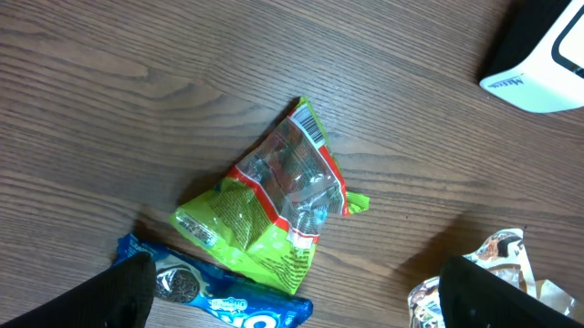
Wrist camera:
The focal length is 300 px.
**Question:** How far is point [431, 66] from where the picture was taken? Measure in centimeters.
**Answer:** 30.3

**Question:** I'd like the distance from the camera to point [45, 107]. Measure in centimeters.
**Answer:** 25.0

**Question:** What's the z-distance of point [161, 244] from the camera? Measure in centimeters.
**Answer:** 28.5

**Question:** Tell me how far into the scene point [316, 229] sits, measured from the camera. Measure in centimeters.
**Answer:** 29.0

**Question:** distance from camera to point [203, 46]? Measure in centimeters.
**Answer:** 26.3

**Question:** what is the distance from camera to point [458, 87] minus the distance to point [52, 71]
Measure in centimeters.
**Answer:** 6.5

